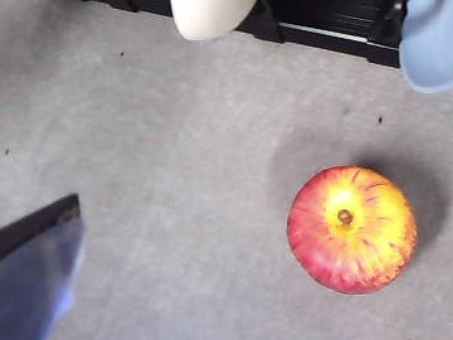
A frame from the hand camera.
- What distance separates the apple from the camera?
- About 12.1 inches from the camera.
- is the apple on the gripper's right side
- Yes.
